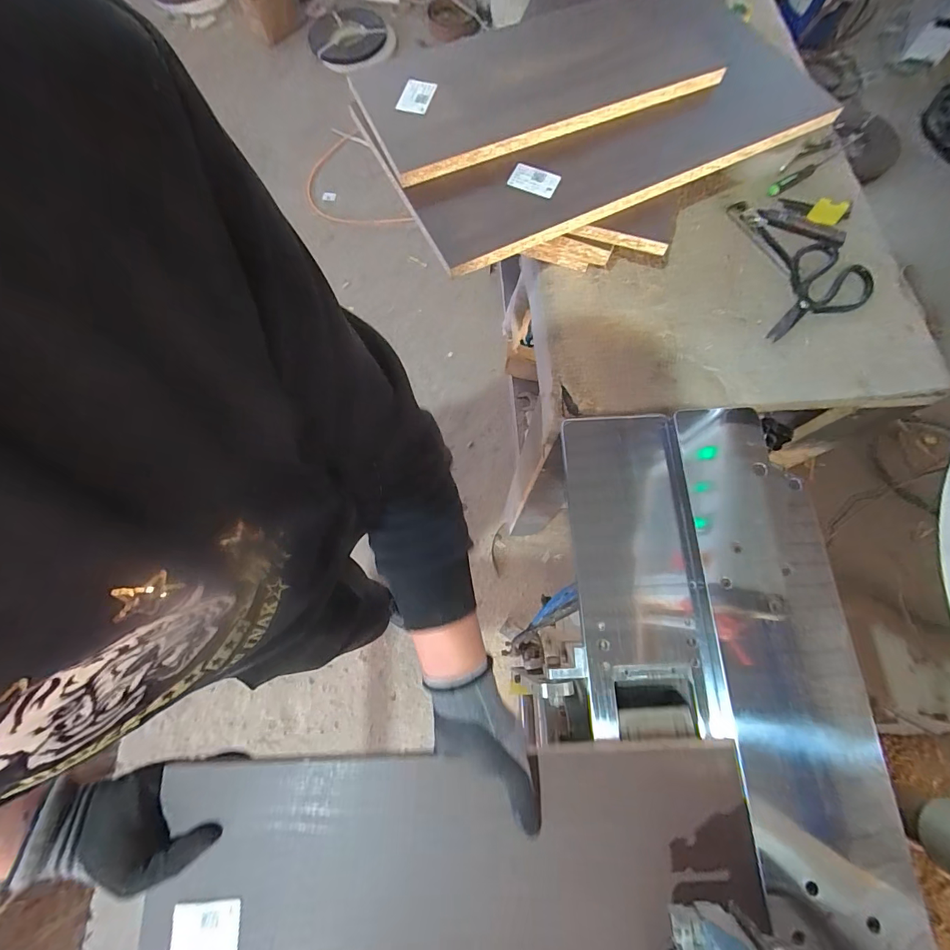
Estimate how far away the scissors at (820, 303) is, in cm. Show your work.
Edge pixels: (767, 334), (874, 290)
True size across the view: about 15.8 cm
Size in pixels = sqrt((874 - 767)^2 + (334 - 290)^2) = 116 px
Focal length: about 420 px
Depth = focal length * true size / size in pixels = 420 * 15.8 / 116 = 57.2 cm
